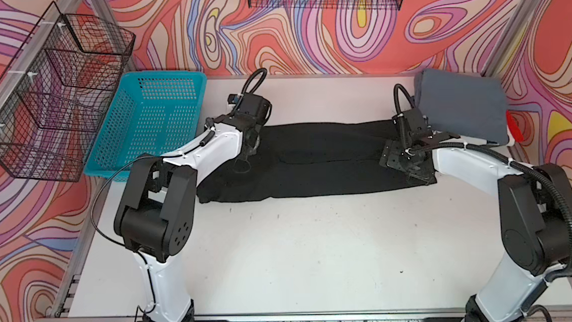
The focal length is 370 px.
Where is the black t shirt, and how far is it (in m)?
(297, 157), 1.022 m
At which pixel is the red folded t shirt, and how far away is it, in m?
(517, 132), 1.055 m
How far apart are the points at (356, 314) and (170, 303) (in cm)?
40.5
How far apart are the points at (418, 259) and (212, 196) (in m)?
0.519
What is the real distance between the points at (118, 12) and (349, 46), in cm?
71.5
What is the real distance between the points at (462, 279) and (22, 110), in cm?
98.4
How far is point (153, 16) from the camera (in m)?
1.104
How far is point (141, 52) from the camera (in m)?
1.207
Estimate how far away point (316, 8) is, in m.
1.107
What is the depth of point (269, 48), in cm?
121.1
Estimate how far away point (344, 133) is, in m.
1.110
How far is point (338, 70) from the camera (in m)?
1.280
